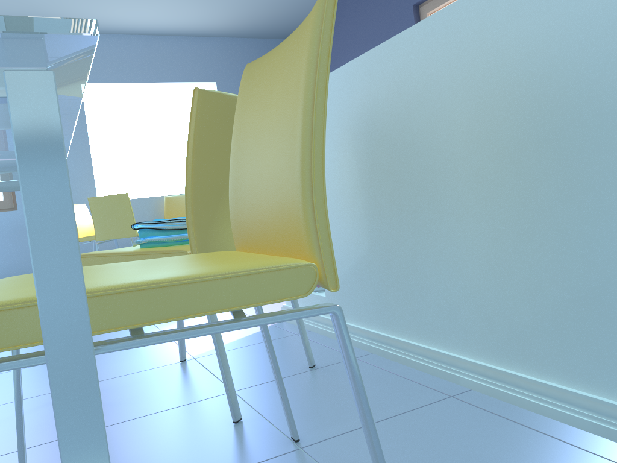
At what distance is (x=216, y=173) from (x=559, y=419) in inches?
32.4

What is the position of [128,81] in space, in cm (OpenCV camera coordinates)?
(-197, -165, 585)

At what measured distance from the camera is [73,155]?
5601 millimetres

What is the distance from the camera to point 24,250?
5.40 meters

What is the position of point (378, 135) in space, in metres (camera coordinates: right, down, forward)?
(0.18, -0.24, 1.36)

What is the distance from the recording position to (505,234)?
3.36ft

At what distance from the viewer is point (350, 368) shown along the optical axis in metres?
0.65

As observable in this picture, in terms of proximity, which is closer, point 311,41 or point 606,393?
point 311,41

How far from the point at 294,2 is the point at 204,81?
1.43 m

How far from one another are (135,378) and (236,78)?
5.37m

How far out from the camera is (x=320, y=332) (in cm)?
178

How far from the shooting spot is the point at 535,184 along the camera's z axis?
3.10ft

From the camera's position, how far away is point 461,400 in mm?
1098

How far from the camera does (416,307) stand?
1.31m

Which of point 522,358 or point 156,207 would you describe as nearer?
point 522,358

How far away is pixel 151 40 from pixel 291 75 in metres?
5.84

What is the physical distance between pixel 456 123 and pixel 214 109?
1.66 ft

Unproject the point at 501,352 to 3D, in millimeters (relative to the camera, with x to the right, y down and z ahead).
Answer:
(387, 243, 1071)

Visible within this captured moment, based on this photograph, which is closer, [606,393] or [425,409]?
[606,393]

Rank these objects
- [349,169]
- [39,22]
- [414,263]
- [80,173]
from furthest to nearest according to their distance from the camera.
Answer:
[80,173] > [349,169] > [414,263] > [39,22]

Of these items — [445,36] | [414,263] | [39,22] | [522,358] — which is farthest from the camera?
[414,263]

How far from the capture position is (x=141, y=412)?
1248 mm

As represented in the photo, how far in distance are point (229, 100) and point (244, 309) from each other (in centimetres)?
139
